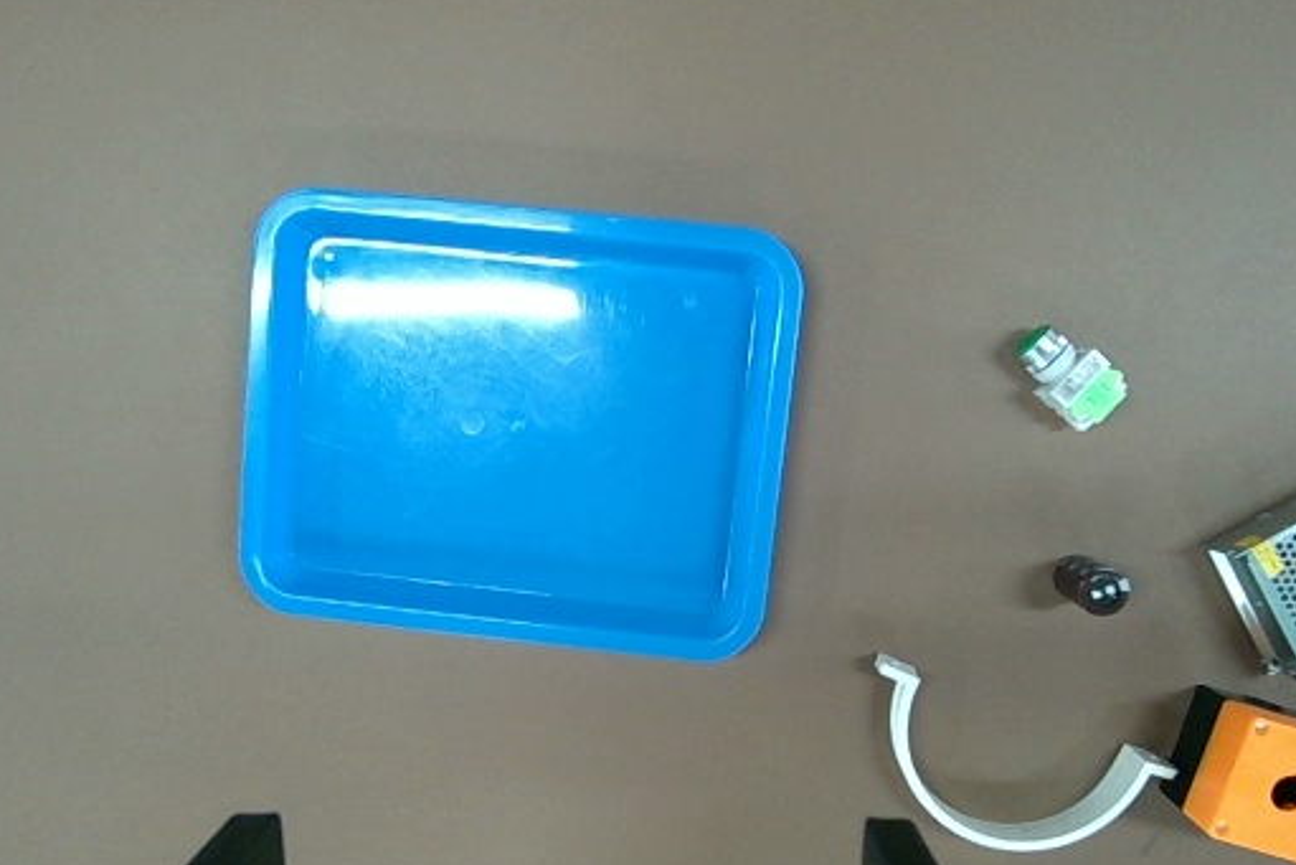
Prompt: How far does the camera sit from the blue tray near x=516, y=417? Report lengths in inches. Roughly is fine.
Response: About 25 inches.

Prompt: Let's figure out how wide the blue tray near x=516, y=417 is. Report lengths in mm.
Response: About 332 millimeters.

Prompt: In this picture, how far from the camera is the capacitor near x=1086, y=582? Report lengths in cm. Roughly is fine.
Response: About 58 centimeters.

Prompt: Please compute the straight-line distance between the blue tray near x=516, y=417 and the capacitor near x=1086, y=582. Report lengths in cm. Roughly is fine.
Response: About 36 centimeters.

